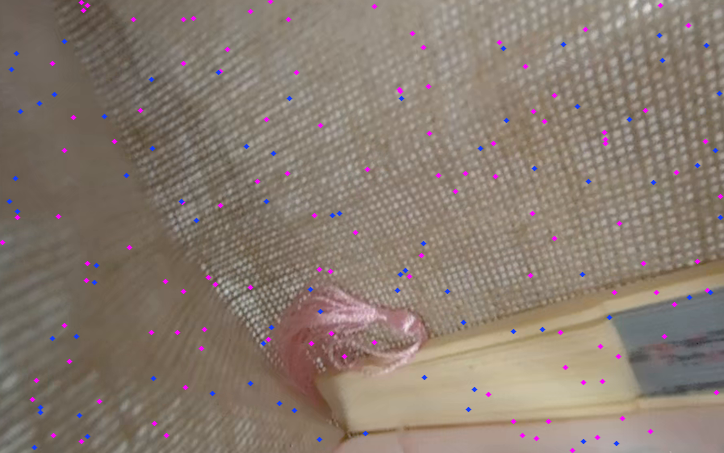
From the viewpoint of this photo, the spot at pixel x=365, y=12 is 4.3 in away.
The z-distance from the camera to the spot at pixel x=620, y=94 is 4.0 in.
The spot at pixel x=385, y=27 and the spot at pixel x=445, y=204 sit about 1.4 in from each other.
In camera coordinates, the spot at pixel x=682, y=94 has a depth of 3.9 in.
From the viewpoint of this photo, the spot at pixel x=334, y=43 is 4.5 in away.
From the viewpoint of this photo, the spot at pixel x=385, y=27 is 4.3 in away.
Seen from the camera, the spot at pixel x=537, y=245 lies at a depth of 4.7 in.
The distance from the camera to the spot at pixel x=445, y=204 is 4.8 in.
